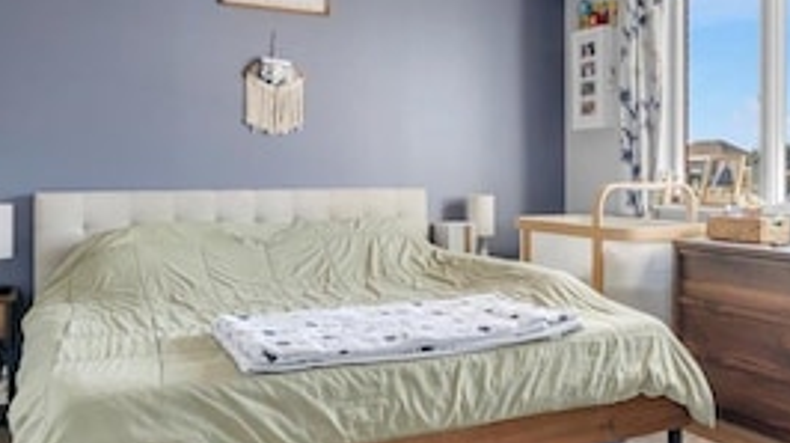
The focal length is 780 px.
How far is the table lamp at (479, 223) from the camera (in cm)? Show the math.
Edges: (481, 192), (481, 253)
True size ~ 36.9 cm
Size in the image = 253 - 192 = 61 px
Depth = focal length * true size / size in the image = 780 * 36.9 / 61 = 471.8 cm
